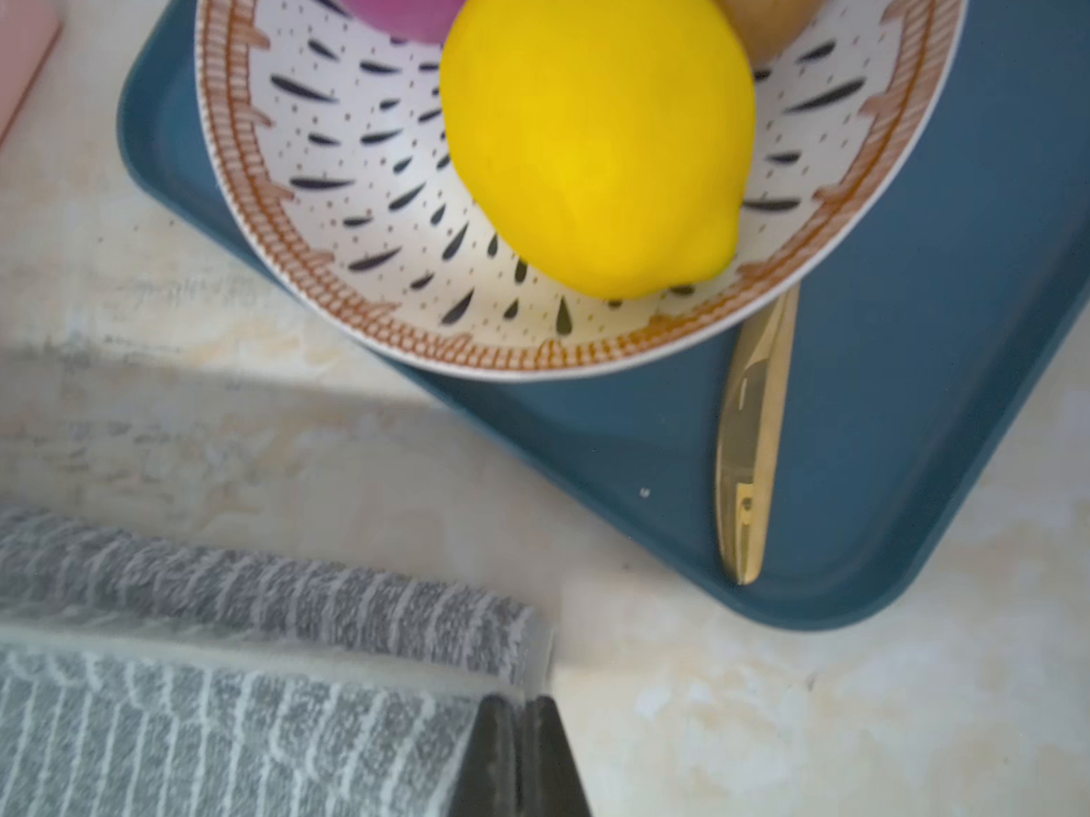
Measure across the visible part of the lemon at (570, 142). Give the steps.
Actual span: about 7.2 cm
Edges: (447, 142), (754, 142)
Span in pixels = 754 - 447 = 307 px
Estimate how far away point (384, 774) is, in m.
0.134
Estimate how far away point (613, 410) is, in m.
0.153
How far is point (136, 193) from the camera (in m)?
0.192
